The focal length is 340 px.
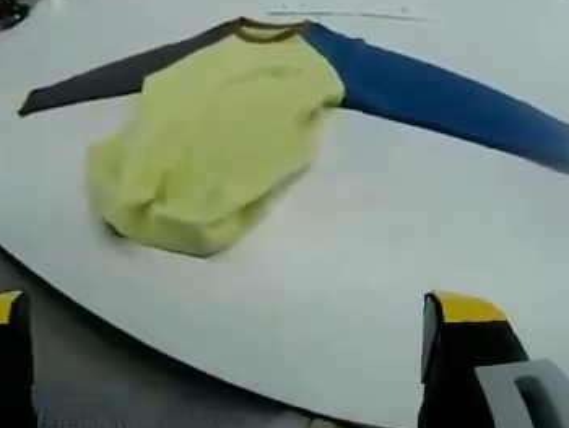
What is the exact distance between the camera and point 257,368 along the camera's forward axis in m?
0.237

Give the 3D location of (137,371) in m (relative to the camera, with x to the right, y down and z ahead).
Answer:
(-0.116, 0.140, 0.253)

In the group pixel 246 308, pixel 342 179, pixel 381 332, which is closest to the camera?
pixel 381 332

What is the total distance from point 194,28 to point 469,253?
59.8 centimetres

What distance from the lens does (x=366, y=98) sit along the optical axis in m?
0.379

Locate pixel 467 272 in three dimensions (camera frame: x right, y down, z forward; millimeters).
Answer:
(150, 53, 252)

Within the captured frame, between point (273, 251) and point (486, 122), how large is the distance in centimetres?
27.2

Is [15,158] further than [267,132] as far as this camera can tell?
Yes

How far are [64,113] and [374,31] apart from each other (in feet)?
1.751

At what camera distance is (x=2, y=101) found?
0.566m

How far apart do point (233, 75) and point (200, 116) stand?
9.4 cm

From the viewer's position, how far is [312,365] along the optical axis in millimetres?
234

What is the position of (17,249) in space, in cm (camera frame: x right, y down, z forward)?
(-31.3, 6.0, 32.2)

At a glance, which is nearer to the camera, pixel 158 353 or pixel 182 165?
pixel 158 353

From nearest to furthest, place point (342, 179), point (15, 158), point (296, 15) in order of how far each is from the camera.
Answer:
point (342, 179)
point (15, 158)
point (296, 15)

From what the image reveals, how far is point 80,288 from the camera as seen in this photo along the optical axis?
11.34 inches

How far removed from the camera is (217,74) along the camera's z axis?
452 millimetres

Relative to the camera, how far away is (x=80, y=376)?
0.816ft

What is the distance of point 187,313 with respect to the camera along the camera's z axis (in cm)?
26.9

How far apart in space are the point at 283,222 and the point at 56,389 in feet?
0.876

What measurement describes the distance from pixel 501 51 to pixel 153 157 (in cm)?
51.0

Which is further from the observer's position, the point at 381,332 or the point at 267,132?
the point at 267,132

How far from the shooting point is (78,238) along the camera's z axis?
0.323 m
